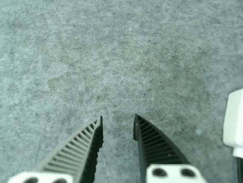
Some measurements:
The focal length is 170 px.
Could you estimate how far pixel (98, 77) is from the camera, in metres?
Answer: Around 0.179 metres.
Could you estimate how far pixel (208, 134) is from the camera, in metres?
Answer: Around 0.169 metres.
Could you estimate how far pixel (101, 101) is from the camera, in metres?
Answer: Around 0.175 metres.
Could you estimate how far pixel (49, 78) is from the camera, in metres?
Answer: Around 0.179 metres.
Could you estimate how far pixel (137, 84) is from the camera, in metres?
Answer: Around 0.177 metres.
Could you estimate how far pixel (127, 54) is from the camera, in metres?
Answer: Around 0.183 metres.
